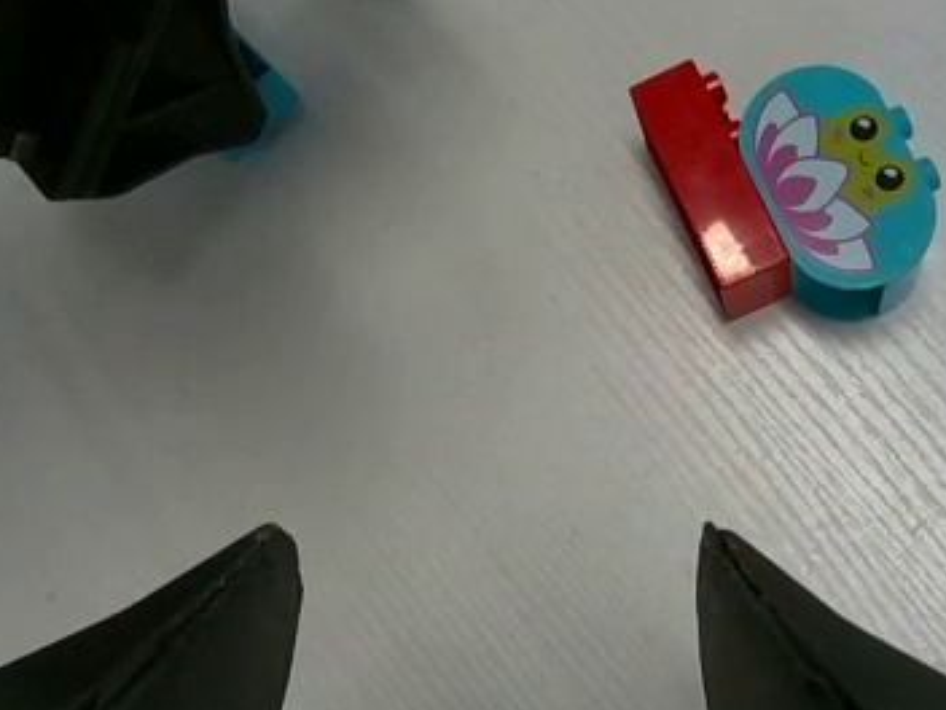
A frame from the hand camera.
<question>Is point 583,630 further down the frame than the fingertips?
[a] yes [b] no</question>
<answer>[a] yes</answer>
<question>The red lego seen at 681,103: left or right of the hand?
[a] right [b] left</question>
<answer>[a] right</answer>
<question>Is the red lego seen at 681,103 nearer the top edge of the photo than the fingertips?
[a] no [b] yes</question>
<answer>[b] yes</answer>
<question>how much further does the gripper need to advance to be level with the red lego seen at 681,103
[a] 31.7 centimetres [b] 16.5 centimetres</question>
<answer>[b] 16.5 centimetres</answer>
